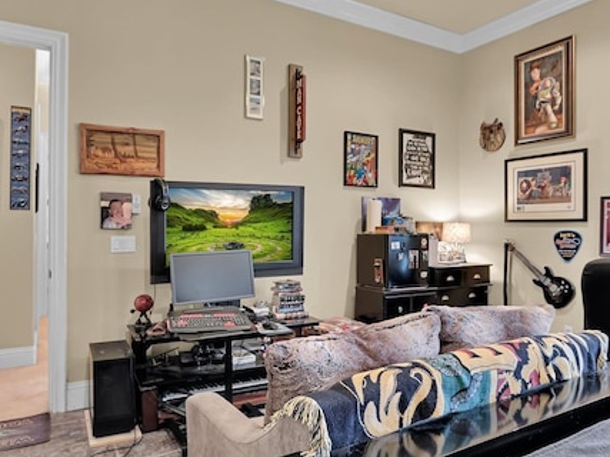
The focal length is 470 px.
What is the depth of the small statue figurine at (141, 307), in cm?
308.8
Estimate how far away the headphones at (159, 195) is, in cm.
334.0
